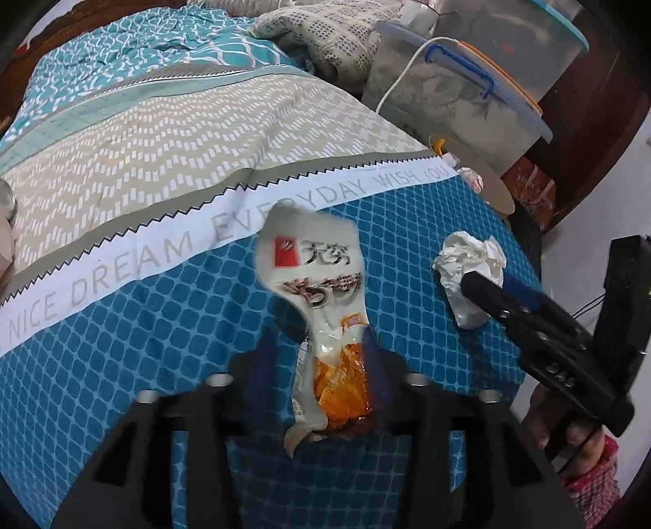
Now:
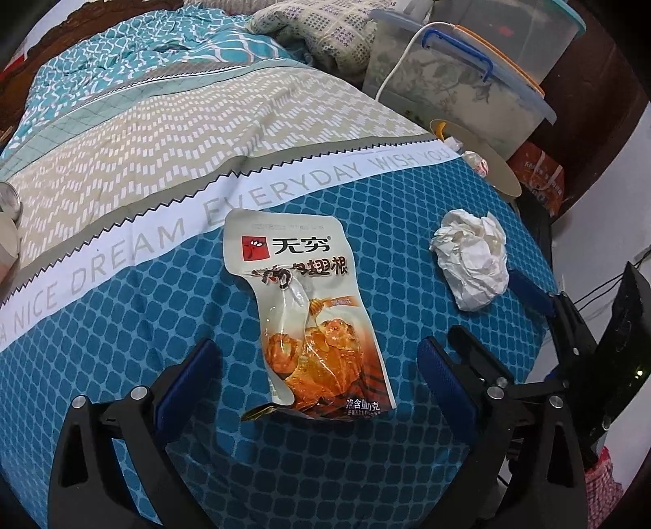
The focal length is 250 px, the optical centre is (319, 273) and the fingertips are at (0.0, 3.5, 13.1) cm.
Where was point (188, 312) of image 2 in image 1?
[200, 331]
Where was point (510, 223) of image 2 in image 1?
[504, 242]
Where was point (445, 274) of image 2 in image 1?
[447, 292]
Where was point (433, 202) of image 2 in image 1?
[433, 221]
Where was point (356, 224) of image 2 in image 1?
[362, 243]
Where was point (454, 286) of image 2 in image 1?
[455, 305]
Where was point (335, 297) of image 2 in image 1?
[348, 315]
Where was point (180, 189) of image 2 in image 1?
[185, 200]
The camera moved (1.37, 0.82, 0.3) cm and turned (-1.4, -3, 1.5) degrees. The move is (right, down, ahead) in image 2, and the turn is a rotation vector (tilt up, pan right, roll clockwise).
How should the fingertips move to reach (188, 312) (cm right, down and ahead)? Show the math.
Match in image 1: (200, 331)
Lens distortion: too large to triangulate
Depth ≈ 11.8 cm
Right of the camera ≈ -6.9 cm
Down from the camera ≈ 2.0 cm
Offset = (right, down, depth) − fingertips = (-6.9, 2.0, 11.8) − (0.0, 3.5, 13.1) = (-6.9, -1.5, -1.3) cm
Between the fingers? no
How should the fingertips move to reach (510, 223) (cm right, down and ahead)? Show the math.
Match in image 1: (504, 242)
Lens distortion: too large to triangulate
Depth ≈ 23.1 cm
Right of the camera ≈ 22.9 cm
Down from the camera ≈ -6.1 cm
Offset = (right, down, depth) − fingertips = (22.9, -6.1, 23.1) − (0.0, 3.5, 13.1) = (22.9, -9.6, 10.0) cm
Between the fingers? no
